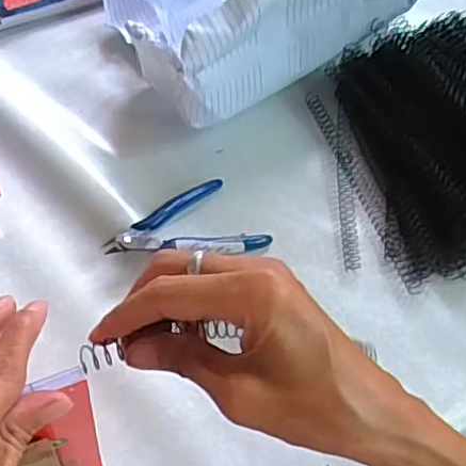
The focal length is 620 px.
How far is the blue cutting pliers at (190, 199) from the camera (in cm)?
47.2
